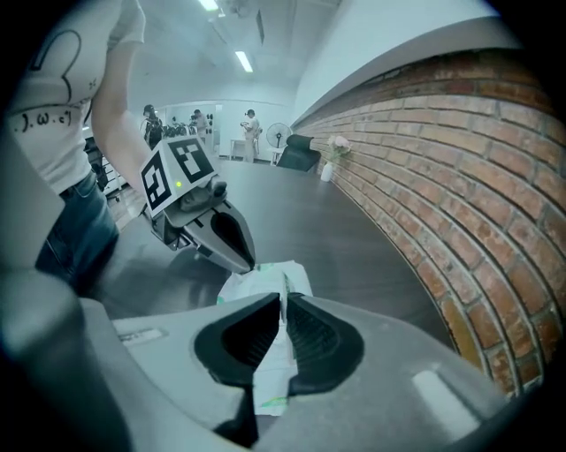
distant one of pixel (380,137), pixel (406,246) = pixel (380,137)
pixel (286,179) distance to camera = 732 mm
distance between pixel (165,283) and pixel (406,246) = 615 mm
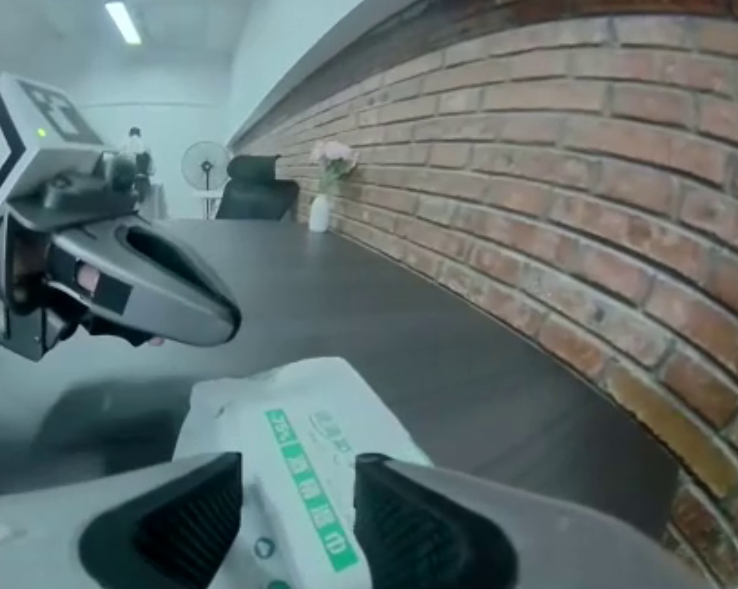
distant one of pixel (285,66), the wet wipes pack at pixel (303,472) = pixel (285,66)
pixel (479,162) distance to camera = 515 mm
distance between the table at pixel (475,334) and the wet wipes pack at pixel (303,472) = 356 mm
